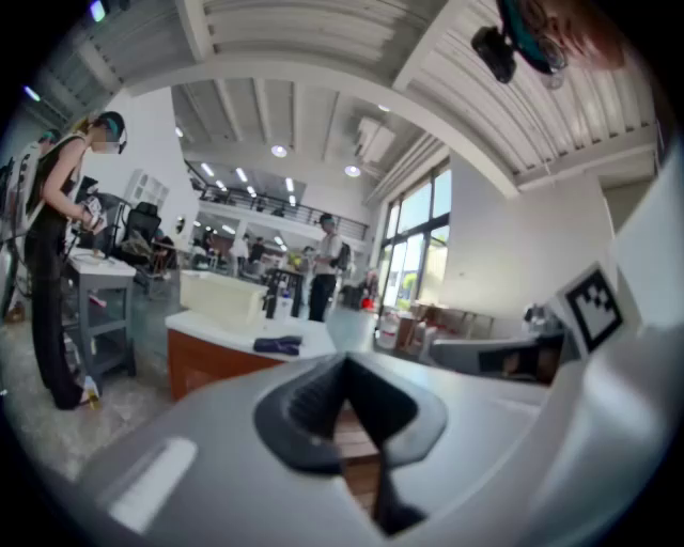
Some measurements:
farther from camera: point <218, 294> than point <267, 188>? Return JSON.
=> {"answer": false}
Depth estimate for point <262, 151>, please. I need it in feet. Return JSON.
=> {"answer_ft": 18}
Seen from the camera, which is farther off, point <444, 261> or point <376, 196>? Return JSON.
=> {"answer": "point <376, 196>"}
Distance of point <227, 217> from the lens? I need it in feet. Return JSON.
=> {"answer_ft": 18}
How far is point <445, 229> from where the picture was taken? I need it in feet. Return JSON.
=> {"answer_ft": 10}
Not the pixel distance, the real one: how far is point <444, 261> from point <227, 217>? I need it in feet. Return JSON.
=> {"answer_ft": 24}
